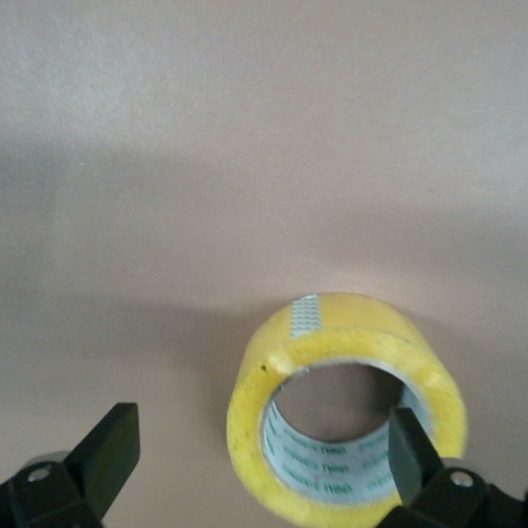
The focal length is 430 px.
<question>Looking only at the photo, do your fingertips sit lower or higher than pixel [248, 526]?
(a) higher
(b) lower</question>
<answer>(a)</answer>
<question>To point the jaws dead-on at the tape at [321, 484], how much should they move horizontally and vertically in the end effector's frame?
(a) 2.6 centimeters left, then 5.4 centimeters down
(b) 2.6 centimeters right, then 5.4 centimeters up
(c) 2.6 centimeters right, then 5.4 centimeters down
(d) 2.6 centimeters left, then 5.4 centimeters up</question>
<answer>(c)</answer>
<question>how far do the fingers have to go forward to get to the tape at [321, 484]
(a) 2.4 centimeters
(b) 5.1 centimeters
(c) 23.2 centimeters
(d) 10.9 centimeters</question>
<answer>(b)</answer>
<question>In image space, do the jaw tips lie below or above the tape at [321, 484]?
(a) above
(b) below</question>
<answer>(a)</answer>
